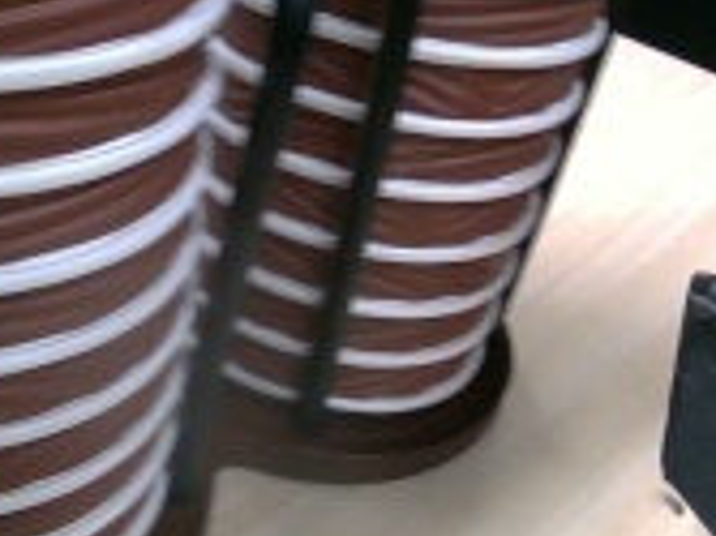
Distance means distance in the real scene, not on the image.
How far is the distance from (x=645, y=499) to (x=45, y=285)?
0.171 meters

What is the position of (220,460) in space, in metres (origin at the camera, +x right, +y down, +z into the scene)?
(-0.032, 0.045, 0.212)

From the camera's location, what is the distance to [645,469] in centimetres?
24.9

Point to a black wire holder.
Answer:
[263, 122]

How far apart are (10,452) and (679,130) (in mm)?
382

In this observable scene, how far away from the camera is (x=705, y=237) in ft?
1.193

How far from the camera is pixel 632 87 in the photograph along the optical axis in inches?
19.04

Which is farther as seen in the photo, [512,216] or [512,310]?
[512,310]

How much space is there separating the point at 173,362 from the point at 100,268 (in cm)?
4.3

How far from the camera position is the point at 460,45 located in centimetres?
17.1

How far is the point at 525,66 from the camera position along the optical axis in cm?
17.9

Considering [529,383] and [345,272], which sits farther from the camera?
[529,383]

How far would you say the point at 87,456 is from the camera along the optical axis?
0.477ft

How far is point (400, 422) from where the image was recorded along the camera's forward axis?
0.734 ft

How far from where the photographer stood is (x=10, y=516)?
0.142 metres

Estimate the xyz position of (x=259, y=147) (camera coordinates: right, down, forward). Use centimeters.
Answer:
(-1.6, -1.9, 14.6)

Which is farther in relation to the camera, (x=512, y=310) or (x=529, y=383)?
(x=512, y=310)

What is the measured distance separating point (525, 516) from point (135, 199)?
13.8 centimetres
